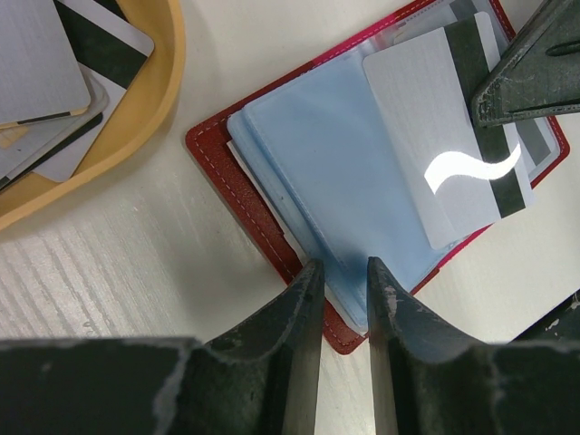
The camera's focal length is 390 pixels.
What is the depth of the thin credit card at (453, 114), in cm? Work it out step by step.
Actual size ≈ 8.4 cm
Edge pixels: (423, 34), (493, 221)
Size in the image = √((493 - 423)² + (221 - 34)²) = 200 px
Distance from the camera = focal length · actual size / size in the image = 390 · 8.4 / 200 = 16.4 cm
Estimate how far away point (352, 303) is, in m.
0.15
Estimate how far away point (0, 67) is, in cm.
10.4
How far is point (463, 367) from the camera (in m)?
0.04
